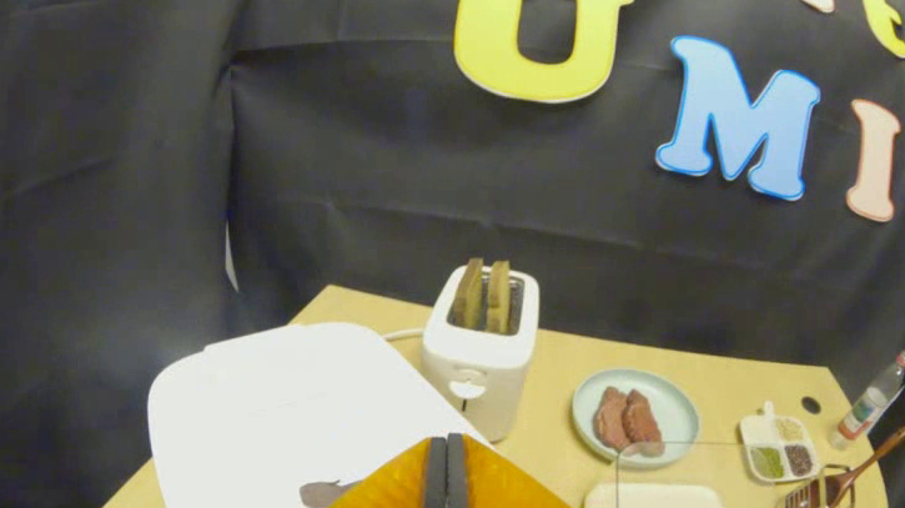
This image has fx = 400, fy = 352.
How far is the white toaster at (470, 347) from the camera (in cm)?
48.9
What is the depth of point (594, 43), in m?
0.589
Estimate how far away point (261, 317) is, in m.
1.043
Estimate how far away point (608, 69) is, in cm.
60.5
